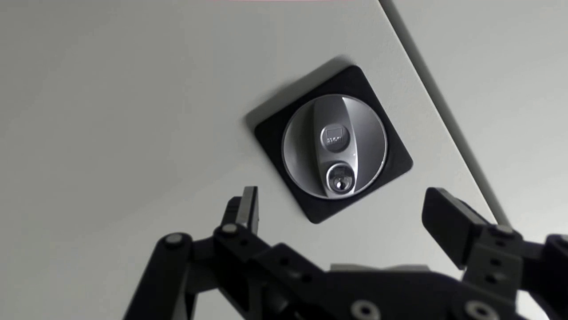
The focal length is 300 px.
What's the camera's distance to the round silver knob at column 334, row 147 in m? Digits only.
0.206
Depth-wise, which is further back, the square black plate at column 271, row 133 or the point at column 432, row 221?
square black plate at column 271, row 133
How far away does the keyhole at column 341, row 183 sit from the point where this was shot in m? Digits only.
0.210
Please report the distance between the lens and the point at column 210, row 180. I need it in m. Digits only.
0.224
From the camera, how far is the point at column 379, row 157 in m? Digits only.
0.215
distance from camera to the point at column 567, row 185 in m? Digits only.
0.227
Along the viewing direction, how far away is the point at column 305, row 220 in m? Digits only.
0.230
I'm wondering how far the point at column 305, row 220 is from the point at column 210, row 180. I need it in m. Digits only.
0.077
